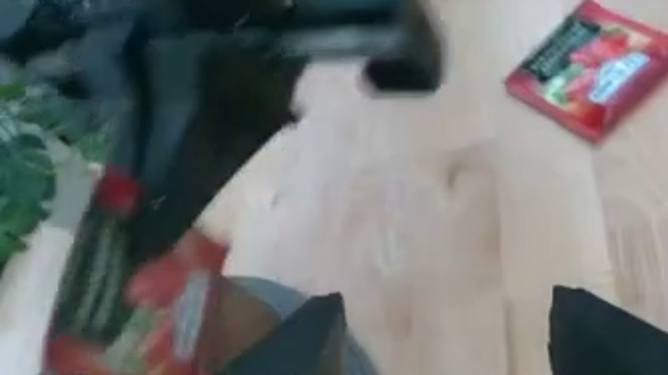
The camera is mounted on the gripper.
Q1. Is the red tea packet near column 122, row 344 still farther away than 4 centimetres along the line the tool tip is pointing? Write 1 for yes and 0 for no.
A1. 1

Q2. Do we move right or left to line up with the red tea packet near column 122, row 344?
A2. left

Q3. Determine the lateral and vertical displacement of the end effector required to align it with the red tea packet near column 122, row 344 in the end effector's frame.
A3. left: 9.4 centimetres and down: 6.1 centimetres

